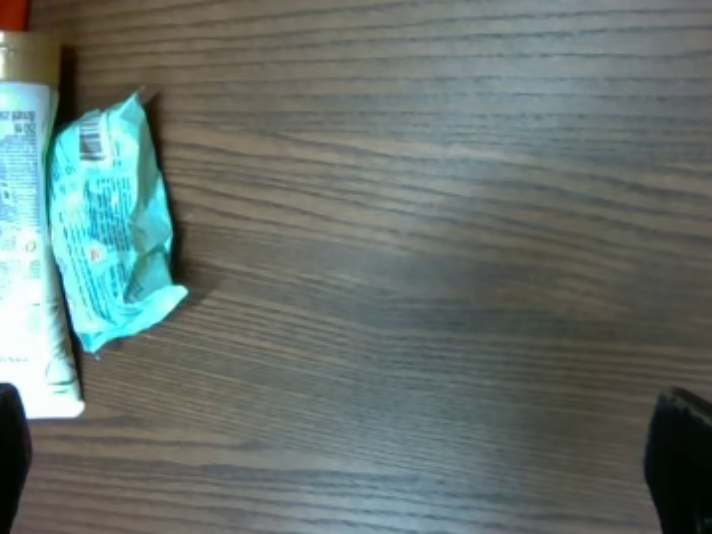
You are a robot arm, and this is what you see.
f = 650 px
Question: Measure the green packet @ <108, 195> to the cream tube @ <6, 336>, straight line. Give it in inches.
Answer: Looks like 3.8 inches.

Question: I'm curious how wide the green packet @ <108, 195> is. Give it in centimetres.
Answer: Looks like 5.8 centimetres.

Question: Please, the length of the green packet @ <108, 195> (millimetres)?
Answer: I make the green packet @ <108, 195> about 111 millimetres.

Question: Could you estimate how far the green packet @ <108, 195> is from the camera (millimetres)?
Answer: The green packet @ <108, 195> sits about 324 millimetres away.

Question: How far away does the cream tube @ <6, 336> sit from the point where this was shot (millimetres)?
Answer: I'd say 340 millimetres.

